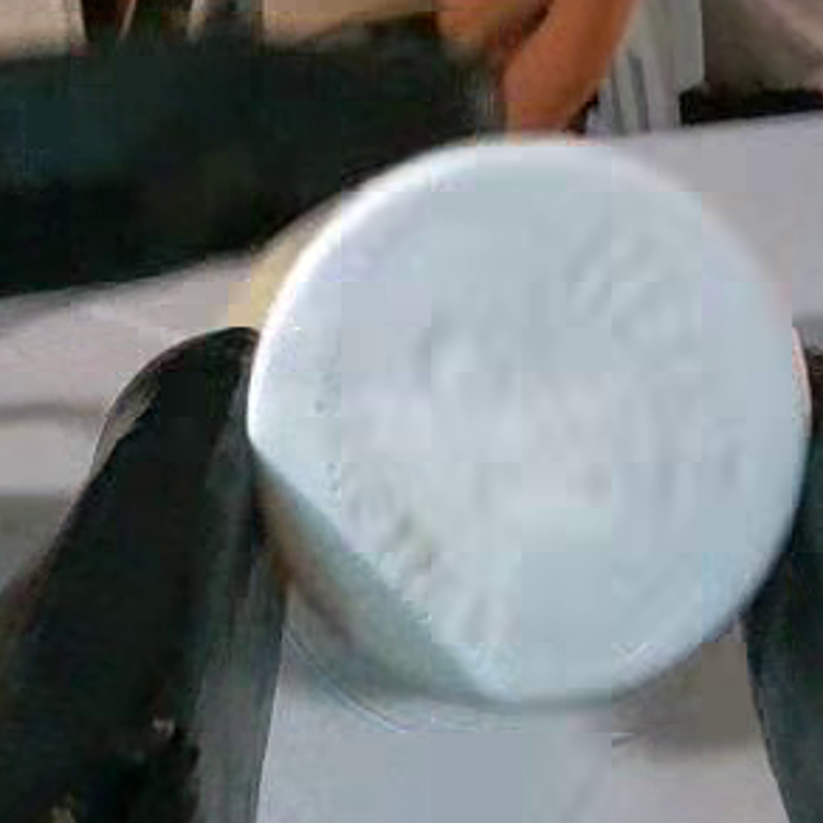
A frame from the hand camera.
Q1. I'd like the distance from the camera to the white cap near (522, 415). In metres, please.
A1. Roughly 0.078 metres.

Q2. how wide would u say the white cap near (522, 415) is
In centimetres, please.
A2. Close to 3.9 centimetres.

